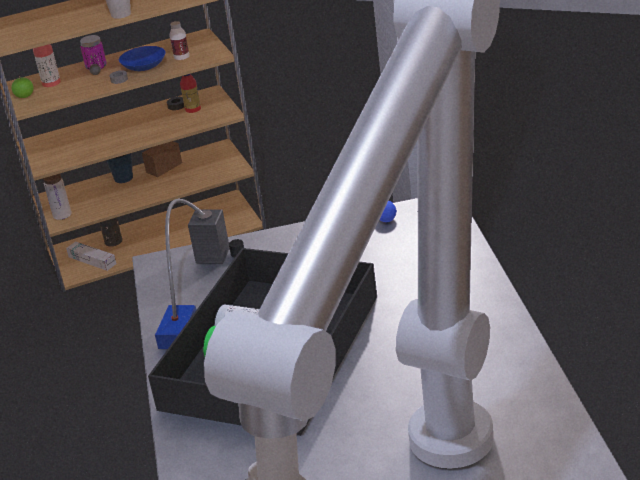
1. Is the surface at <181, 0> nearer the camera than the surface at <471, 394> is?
No.
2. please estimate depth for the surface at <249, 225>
4.11 m.
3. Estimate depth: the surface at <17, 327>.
3.79 m.
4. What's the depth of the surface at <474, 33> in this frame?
1.53 m.
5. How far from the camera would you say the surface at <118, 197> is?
3.96 m.
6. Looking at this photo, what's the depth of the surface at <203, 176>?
4.01 m.
